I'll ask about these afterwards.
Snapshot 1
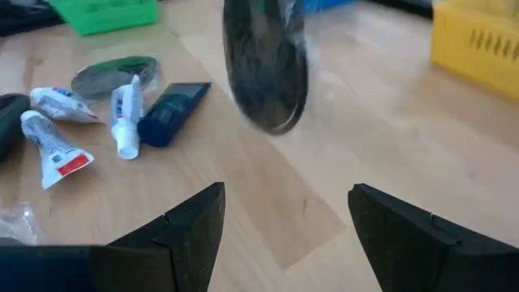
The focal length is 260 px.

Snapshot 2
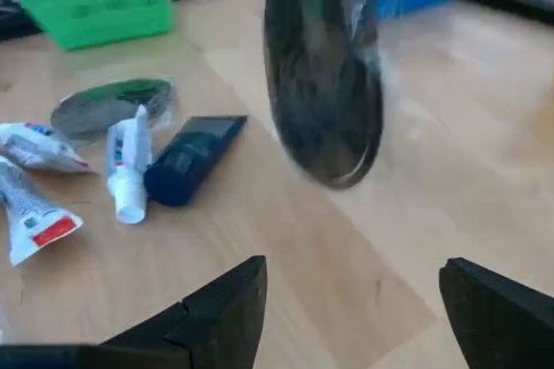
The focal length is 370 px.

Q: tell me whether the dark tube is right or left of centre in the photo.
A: left
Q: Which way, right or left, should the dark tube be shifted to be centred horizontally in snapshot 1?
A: right
